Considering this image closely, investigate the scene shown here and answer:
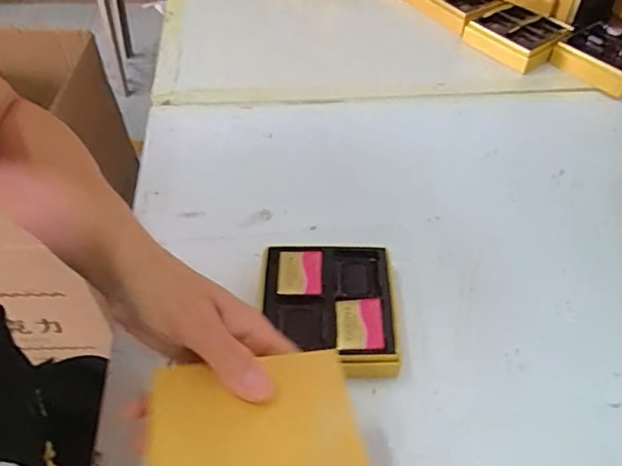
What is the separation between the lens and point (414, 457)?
1.082 feet

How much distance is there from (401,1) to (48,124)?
1.788 feet

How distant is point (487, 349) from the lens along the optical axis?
379 mm

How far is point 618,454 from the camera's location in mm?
326

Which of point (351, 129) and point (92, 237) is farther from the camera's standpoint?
point (351, 129)

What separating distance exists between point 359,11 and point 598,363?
59.9 cm

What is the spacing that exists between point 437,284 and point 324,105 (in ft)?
0.868

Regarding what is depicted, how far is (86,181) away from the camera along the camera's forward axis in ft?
1.189

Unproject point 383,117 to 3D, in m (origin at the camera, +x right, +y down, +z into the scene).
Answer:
(0.080, -0.127, 0.573)

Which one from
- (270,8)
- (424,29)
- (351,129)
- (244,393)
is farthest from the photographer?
(270,8)

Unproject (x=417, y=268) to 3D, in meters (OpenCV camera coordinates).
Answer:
(0.088, 0.029, 0.429)

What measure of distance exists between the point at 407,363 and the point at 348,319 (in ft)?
0.185

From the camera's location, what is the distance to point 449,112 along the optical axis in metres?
0.571

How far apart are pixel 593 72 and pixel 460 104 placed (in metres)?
0.176

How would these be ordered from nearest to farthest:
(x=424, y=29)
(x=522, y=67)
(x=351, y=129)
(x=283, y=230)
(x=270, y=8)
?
1. (x=283, y=230)
2. (x=351, y=129)
3. (x=522, y=67)
4. (x=424, y=29)
5. (x=270, y=8)

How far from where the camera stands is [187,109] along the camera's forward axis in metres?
0.568

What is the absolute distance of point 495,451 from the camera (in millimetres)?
332

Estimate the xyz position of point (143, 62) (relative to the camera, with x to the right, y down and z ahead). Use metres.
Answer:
(-0.634, -0.650, 2.050)

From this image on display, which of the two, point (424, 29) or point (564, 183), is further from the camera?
point (424, 29)

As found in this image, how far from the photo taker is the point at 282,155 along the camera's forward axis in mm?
529

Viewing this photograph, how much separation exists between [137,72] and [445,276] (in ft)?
6.251

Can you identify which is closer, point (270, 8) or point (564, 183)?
point (564, 183)

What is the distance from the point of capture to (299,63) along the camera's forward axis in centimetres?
80.1
